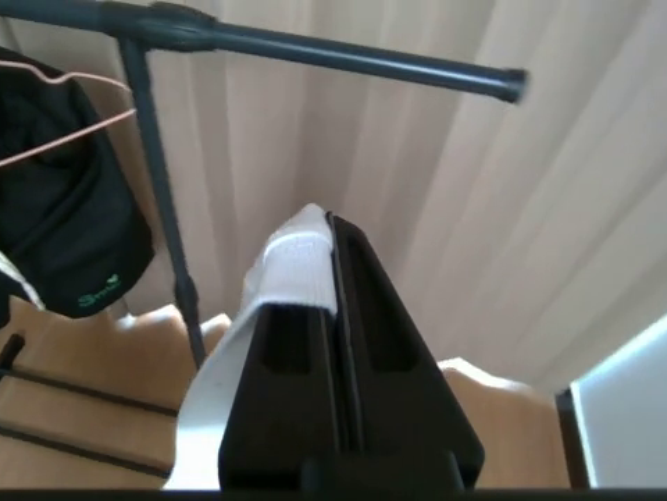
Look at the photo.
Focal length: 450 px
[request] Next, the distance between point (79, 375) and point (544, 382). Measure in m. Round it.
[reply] I get 1.44 metres.
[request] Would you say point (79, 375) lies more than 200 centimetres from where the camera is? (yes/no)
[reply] no
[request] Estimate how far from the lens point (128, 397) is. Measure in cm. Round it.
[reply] About 131 centimetres from the camera.
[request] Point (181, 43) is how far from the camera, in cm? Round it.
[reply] About 34 centimetres.
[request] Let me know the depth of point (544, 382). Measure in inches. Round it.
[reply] Around 57 inches.
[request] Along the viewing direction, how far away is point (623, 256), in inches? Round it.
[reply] The depth is 39 inches.
